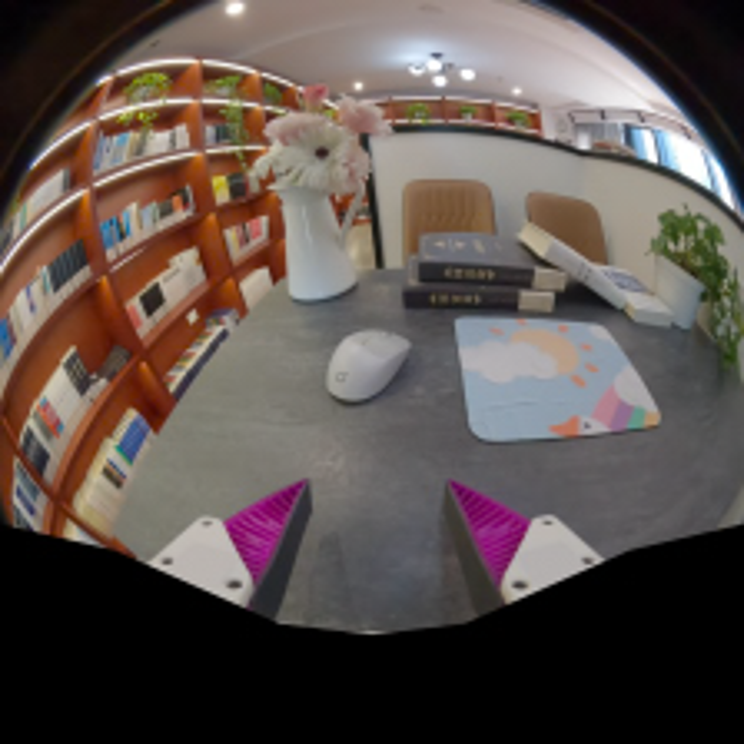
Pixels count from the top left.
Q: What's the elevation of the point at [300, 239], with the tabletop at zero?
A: 0.11 m
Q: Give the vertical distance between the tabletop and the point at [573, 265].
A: 0.07 m
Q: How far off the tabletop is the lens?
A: 0.21 m
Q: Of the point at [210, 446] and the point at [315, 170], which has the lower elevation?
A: the point at [210, 446]
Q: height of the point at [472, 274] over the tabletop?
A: 0.05 m
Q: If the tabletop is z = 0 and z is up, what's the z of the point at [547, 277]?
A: 0.05 m
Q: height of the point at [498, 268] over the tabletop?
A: 0.06 m
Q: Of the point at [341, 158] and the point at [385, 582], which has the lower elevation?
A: the point at [385, 582]
